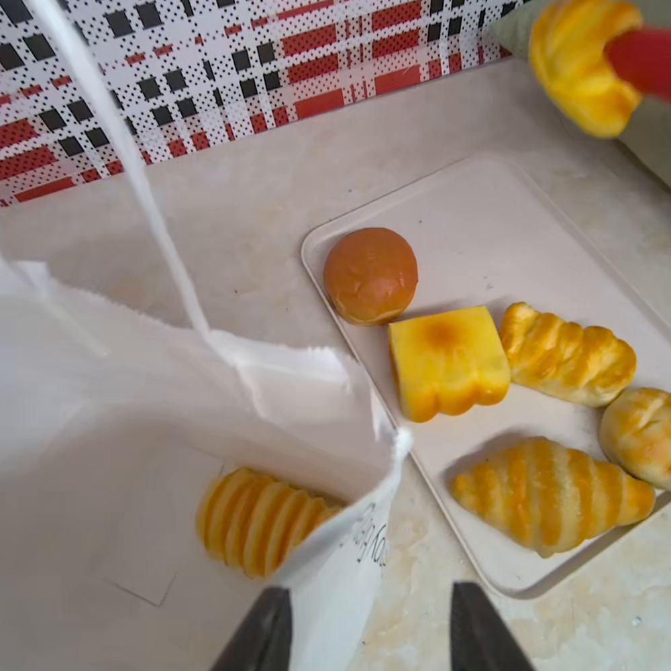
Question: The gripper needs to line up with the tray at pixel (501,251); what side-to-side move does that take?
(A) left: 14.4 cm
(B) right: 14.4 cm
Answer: (B) right: 14.4 cm

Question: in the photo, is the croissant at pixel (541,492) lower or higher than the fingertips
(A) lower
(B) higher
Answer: (B) higher

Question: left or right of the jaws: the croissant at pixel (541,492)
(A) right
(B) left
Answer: (A) right

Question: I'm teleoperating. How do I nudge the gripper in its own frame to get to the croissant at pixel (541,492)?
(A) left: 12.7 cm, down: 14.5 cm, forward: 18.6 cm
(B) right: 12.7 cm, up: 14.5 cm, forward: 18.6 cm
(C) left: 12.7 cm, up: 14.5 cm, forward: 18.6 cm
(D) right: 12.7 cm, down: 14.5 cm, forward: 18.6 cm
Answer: (D) right: 12.7 cm, down: 14.5 cm, forward: 18.6 cm

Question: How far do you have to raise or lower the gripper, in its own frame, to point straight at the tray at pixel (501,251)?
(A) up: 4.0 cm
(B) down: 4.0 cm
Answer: (B) down: 4.0 cm

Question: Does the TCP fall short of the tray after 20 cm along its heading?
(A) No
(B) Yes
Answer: (B) Yes

